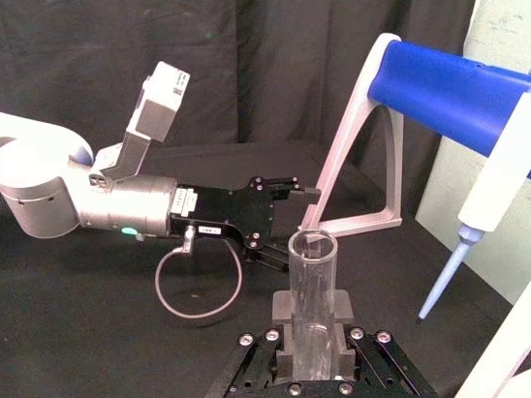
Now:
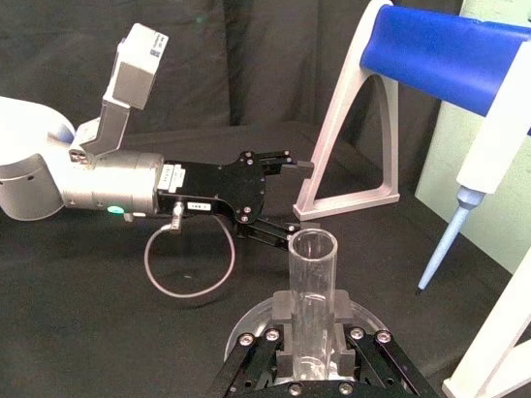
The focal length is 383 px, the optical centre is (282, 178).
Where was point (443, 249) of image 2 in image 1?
[444, 280]
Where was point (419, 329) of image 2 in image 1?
[418, 356]
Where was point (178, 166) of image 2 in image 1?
[191, 190]
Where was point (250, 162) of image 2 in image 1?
[259, 187]
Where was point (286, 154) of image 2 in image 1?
[294, 180]
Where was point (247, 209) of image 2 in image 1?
[256, 235]
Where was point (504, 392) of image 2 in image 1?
out of view
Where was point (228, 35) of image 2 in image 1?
[239, 56]
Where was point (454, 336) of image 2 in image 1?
[453, 365]
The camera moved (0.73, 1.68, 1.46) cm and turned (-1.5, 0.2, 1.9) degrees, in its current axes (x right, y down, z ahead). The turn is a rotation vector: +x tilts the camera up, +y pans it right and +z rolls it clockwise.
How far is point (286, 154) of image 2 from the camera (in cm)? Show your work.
Match in image 1: (294, 180)
Lens distortion: small
With the camera's turn undone = (294, 180) rotated by (1.5, -0.2, -1.9) degrees = (293, 170)
Shift in y = 170 - 154 = 16 px
Pixels from centre = 170 - 178 = -8 px
Depth = (focal length * move down - pixels from centre * move ahead) / shift = (383 * 1.68 - (-8) * 1.46) / 16 = (643.44 - (-11.68)) / 16 = 655.12 / 16 = 40.9 cm
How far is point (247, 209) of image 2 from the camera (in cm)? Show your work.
Match in image 1: (256, 235)
Lens distortion: small
With the camera's turn undone = (256, 235) rotated by (1.5, -0.2, -1.9) degrees = (256, 226)
Shift in y = 226 - 209 = 17 px
Pixels from centre = 226 - 178 = 48 px
Depth = (focal length * move down - pixels from centre * move ahead) / shift = (383 * 1.68 - 48 * 1.46) / 17 = (643.44 - 70.08) / 17 = 573.36 / 17 = 33.7 cm
